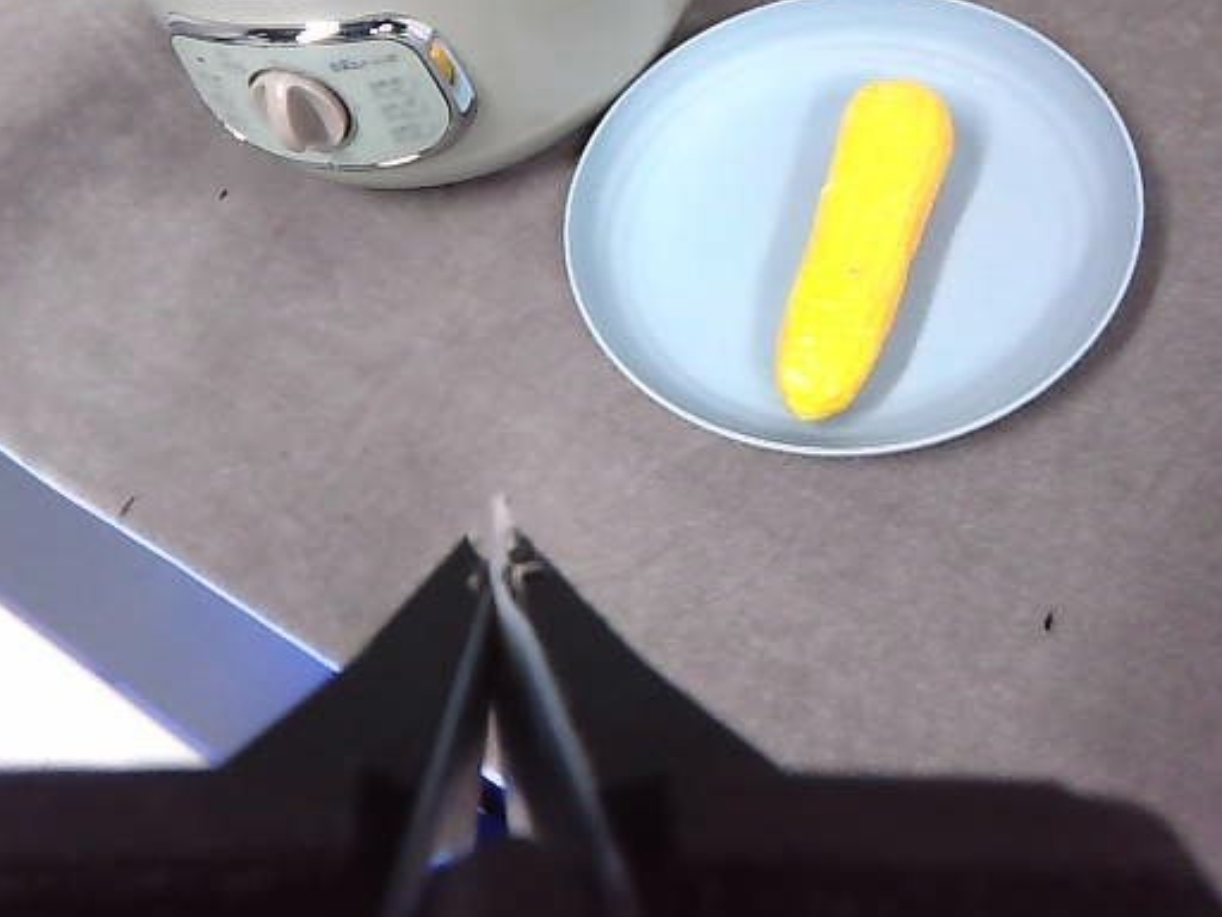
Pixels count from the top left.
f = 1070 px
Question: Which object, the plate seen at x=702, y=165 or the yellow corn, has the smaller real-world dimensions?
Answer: yellow corn

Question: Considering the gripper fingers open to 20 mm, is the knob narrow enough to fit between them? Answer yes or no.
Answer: No.

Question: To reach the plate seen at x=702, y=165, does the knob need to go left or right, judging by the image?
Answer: right

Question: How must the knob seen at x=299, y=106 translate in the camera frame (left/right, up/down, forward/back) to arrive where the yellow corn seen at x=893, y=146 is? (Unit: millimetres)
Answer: right: 213, then down: 20, then back: 23

